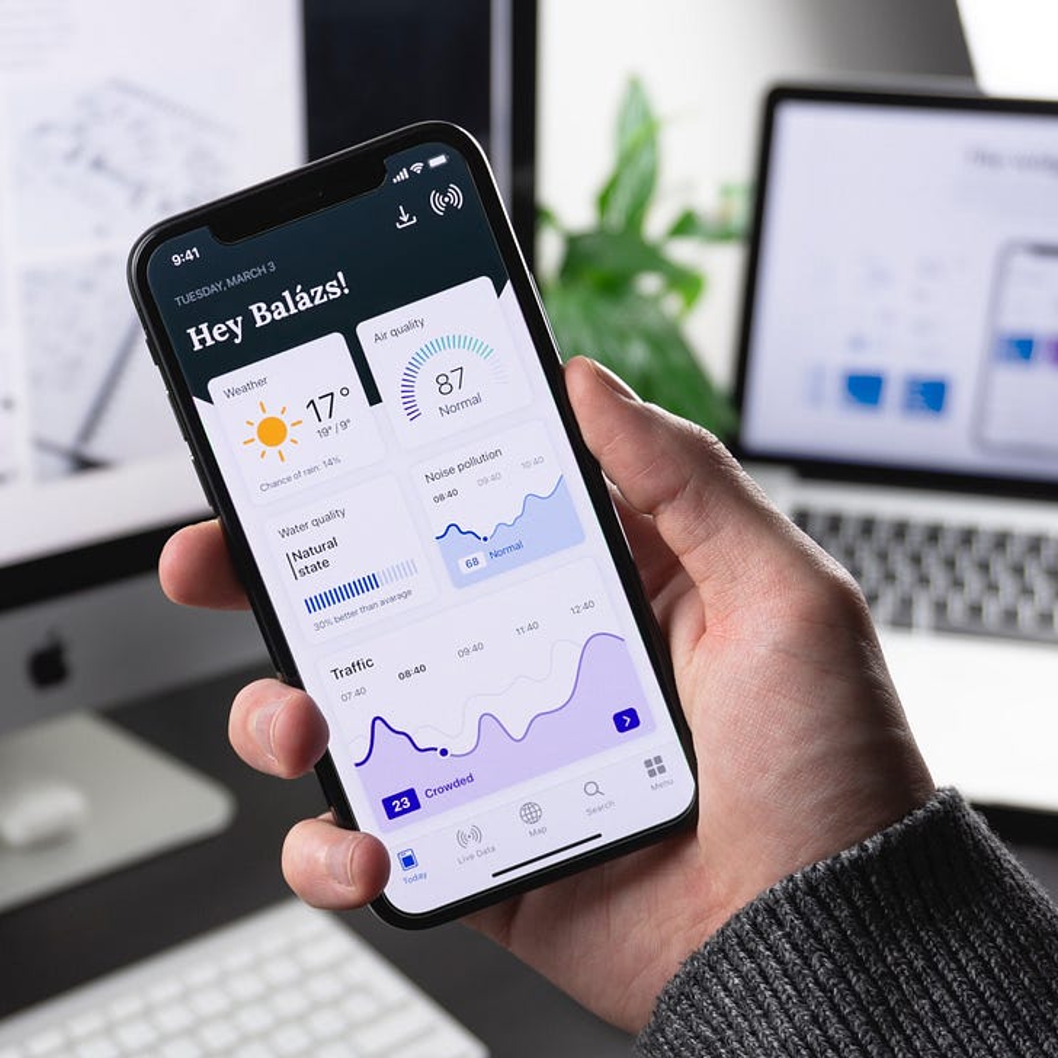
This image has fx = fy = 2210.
Operator: Estimate the actual length of the phone bezel at [313, 199].
1. 267 mm
2. 140 mm
Robot: 2
Operator: Let me know the depth of the phone bezel at [313, 199].
1. 4271 mm
2. 1958 mm
3. 411 mm
4. 898 mm
Robot: 3
Operator: What's the minimum gripper opening that fits around the phone bezel at [313, 199]?
1. 138 mm
2. 17 mm
3. 35 mm
4. 69 mm
Robot: 4
